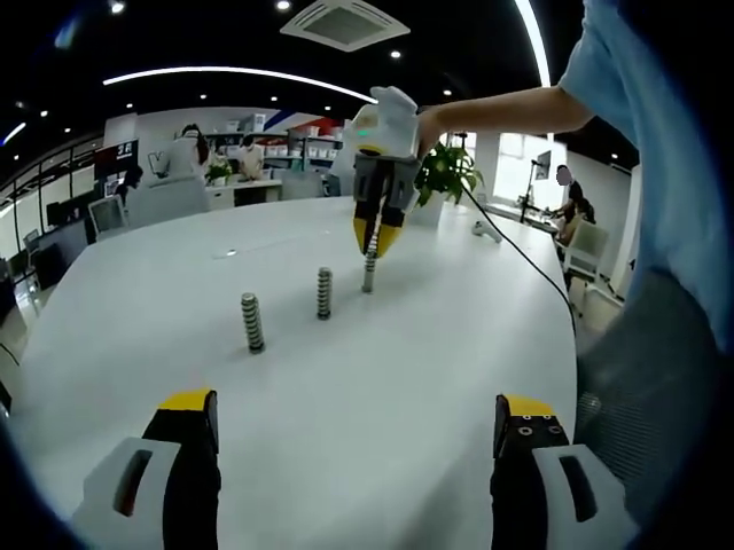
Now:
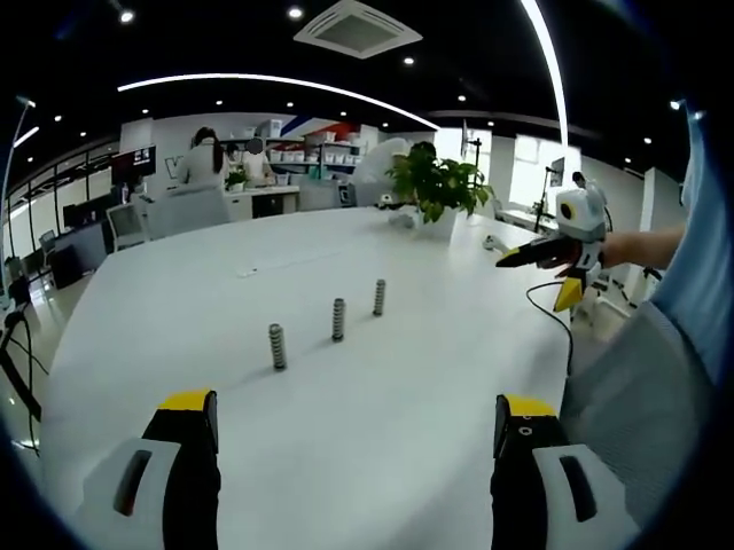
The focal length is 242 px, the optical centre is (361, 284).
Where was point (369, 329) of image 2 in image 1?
[358, 307]
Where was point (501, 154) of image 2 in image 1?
[486, 149]
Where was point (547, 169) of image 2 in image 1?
[533, 162]
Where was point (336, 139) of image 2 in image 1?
[320, 133]
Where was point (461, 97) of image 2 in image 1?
[447, 92]
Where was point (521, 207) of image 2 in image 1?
[505, 201]
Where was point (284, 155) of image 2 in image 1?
[267, 149]
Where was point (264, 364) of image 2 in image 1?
[238, 345]
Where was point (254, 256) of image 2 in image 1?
[233, 239]
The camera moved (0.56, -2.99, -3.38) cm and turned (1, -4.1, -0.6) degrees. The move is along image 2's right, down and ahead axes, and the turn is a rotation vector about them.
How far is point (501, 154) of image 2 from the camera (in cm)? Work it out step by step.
Same point in image 1: (486, 149)
Lens distortion: too large to triangulate
Estimated depth ~ 422.2 cm
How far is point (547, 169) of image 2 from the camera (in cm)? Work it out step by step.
Same point in image 1: (533, 162)
Lens distortion: too large to triangulate
Estimated depth ~ 192.1 cm
